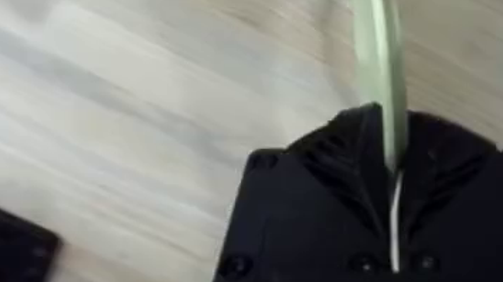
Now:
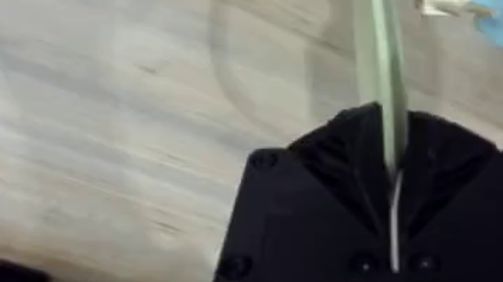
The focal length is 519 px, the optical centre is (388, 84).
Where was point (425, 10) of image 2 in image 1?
out of view
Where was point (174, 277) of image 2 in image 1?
out of view
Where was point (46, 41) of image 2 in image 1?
[249, 136]
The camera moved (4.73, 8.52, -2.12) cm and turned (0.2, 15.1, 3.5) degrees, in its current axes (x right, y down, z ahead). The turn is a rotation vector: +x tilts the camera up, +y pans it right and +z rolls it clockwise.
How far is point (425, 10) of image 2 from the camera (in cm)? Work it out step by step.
Same point in image 1: out of view, so can't triangulate
Depth ≈ 43.0 cm
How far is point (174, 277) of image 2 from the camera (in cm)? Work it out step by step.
Same point in image 1: out of view, so can't triangulate
Depth ≈ 46.1 cm
